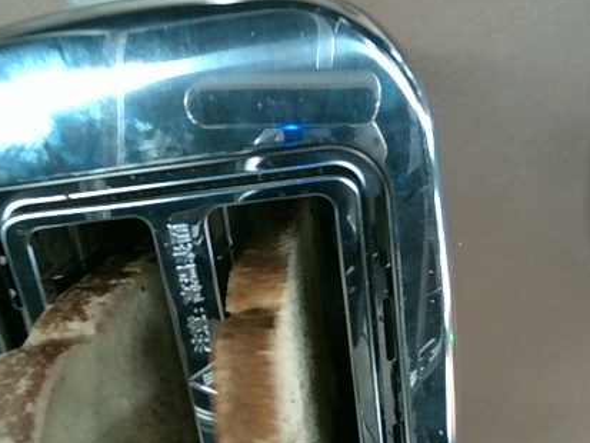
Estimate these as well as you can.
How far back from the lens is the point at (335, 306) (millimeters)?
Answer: around 173 millimeters
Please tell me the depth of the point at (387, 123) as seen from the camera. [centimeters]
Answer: around 14.9 centimeters
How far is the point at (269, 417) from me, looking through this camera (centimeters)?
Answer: around 13.2 centimeters
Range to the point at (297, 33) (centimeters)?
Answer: around 14.3 centimeters
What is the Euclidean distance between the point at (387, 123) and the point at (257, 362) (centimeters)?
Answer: around 7.0 centimeters
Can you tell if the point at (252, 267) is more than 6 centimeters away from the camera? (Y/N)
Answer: Y
